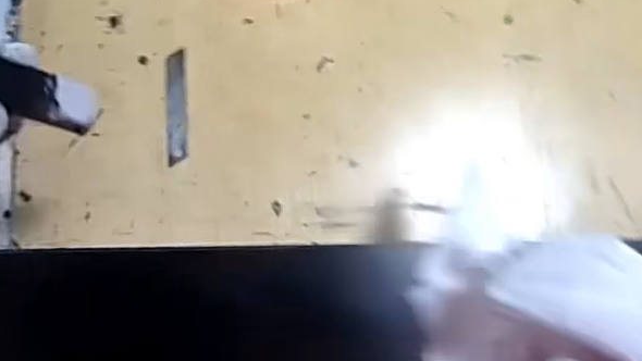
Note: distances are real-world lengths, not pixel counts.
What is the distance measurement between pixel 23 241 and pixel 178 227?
12.6 centimetres

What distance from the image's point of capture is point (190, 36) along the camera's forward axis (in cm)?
55.5

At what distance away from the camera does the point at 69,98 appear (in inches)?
13.08

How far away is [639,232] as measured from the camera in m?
0.532

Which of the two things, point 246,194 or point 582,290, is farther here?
point 246,194

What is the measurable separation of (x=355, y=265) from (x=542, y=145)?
18.2 cm

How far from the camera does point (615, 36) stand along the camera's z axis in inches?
22.19

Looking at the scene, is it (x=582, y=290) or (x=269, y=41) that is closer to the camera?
(x=582, y=290)

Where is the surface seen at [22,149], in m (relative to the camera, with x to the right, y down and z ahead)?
(-0.249, -0.026, 0.541)

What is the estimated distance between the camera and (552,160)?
0.541m

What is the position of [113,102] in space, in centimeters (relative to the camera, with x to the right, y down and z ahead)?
(-17.1, -6.4, 54.0)

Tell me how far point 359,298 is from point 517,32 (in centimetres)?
26.1

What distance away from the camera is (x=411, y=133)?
1.802 feet

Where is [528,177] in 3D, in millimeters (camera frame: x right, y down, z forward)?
(165, -2, 540)

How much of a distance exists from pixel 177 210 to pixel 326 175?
0.124 metres

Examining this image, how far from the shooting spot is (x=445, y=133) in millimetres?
550

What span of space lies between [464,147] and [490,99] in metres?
0.045

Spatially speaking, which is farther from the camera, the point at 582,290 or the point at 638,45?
the point at 638,45

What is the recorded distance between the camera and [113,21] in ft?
1.820

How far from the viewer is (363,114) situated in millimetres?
547

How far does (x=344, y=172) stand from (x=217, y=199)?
4.13 inches
